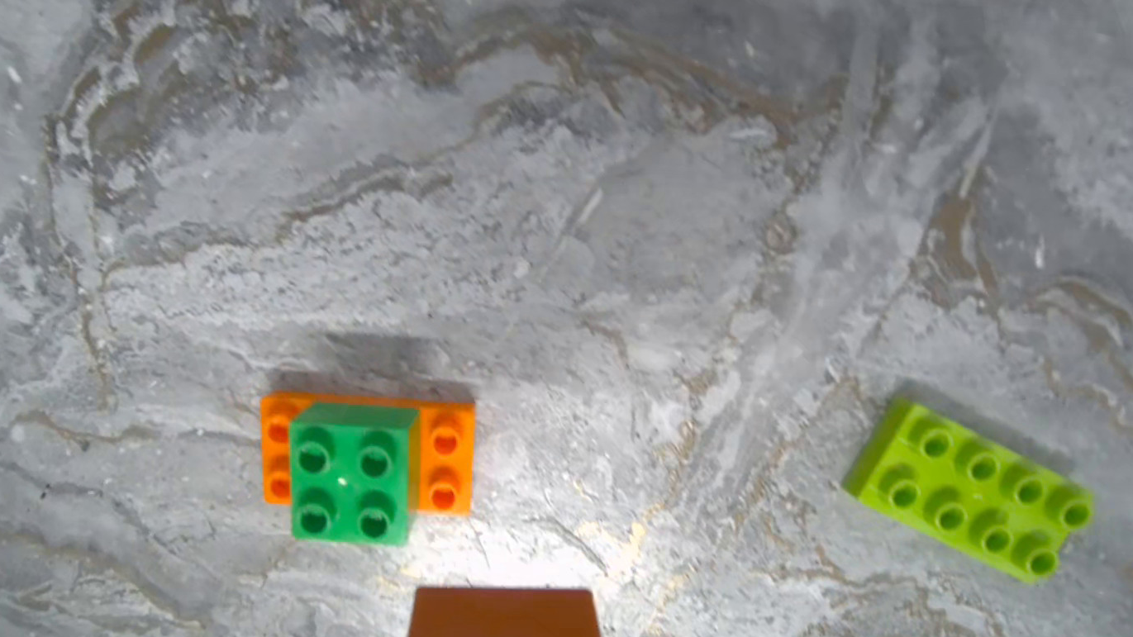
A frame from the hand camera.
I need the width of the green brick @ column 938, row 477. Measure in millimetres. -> 32 millimetres
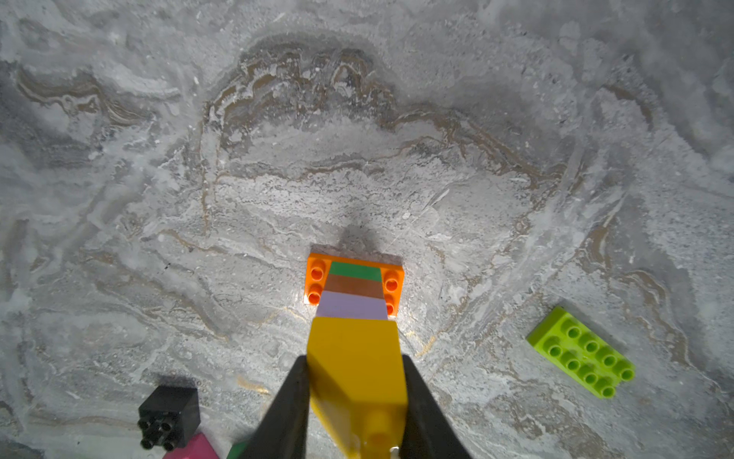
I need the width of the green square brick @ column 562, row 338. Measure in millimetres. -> 31 millimetres
